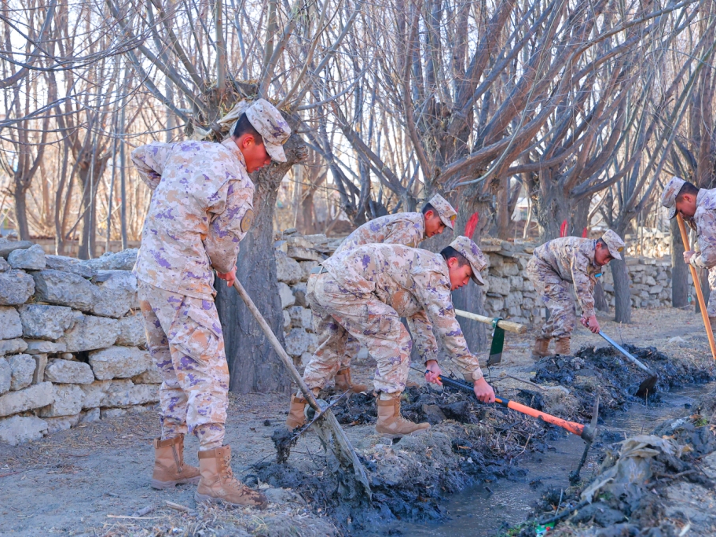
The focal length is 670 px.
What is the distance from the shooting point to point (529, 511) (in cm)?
394

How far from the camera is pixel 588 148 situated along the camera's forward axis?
1054cm

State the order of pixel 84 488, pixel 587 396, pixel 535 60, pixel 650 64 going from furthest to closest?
pixel 650 64 → pixel 535 60 → pixel 587 396 → pixel 84 488

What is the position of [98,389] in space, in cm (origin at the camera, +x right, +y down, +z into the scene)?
(-215, 101, 559)

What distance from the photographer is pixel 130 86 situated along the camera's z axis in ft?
25.2

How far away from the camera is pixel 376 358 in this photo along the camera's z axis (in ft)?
14.8

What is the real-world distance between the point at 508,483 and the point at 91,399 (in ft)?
11.1

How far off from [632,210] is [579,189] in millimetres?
1812

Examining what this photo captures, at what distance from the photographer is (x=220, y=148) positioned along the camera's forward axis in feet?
11.3

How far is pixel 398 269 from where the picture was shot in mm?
4574

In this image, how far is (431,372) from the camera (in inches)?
191

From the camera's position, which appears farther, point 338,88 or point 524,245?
point 524,245

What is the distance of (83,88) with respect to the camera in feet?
30.6

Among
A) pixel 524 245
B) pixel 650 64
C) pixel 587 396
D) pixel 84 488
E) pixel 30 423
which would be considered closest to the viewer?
pixel 84 488

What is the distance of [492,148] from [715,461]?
4586 mm

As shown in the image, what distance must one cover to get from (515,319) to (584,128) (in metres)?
4.11

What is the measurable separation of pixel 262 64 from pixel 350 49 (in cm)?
95

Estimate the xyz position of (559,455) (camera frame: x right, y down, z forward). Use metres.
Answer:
(1.53, 1.41, 5.03)

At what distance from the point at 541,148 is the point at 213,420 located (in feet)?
30.3

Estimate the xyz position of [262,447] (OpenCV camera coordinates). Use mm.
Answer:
(-688, 1287, 4816)

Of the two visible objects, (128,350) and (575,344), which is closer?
(128,350)

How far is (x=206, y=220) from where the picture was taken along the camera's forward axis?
337 cm

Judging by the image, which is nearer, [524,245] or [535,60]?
[535,60]
